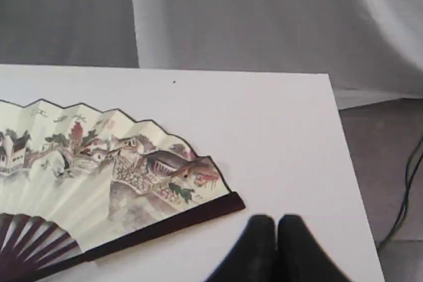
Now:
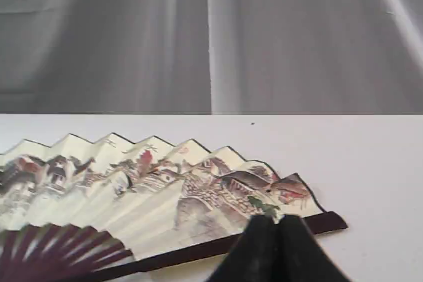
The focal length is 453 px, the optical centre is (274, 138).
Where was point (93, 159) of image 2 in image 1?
[29, 135]
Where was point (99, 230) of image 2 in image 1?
[47, 220]
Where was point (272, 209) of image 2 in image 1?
[188, 193]
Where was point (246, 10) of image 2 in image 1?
out of view
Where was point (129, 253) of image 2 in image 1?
[75, 244]
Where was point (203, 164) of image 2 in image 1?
[129, 143]
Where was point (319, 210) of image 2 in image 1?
[226, 190]
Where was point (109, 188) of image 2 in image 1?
[49, 172]
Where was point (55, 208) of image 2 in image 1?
[4, 195]
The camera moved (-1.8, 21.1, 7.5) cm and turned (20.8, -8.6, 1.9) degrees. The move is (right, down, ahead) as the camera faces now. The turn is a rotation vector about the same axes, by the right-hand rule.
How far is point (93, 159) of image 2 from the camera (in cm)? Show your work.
In image 1: (29, 135)
Lens distortion: small
With the camera's turn undone = (29, 135) rotated by (-20.8, 8.6, -1.9) degrees = (101, 308)
Disparity in y = 308 - 159 = 149 px
Pixels from centre = 308 - 138 = 170 px
Depth = (focal length * move down - pixels from centre * move ahead) / disparity = (453 * 21.1 - 170 * 7.5) / 149 = (9558.3 - 1275) / 149 = 8283.3 / 149 = 55.6 cm
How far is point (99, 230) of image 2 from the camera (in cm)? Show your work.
In image 1: (47, 220)
Lens distortion: small
With the camera's turn undone = (47, 220) rotated by (-20.8, 8.6, -1.9) degrees = (107, 406)
Disparity in y = 406 - 230 = 176 px
Pixels from centre = 406 - 138 = 268 px
Depth = (focal length * move down - pixels from centre * move ahead) / disparity = (453 * 21.1 - 268 * 7.5) / 176 = (9558.3 - 2010) / 176 = 7548.3 / 176 = 42.9 cm
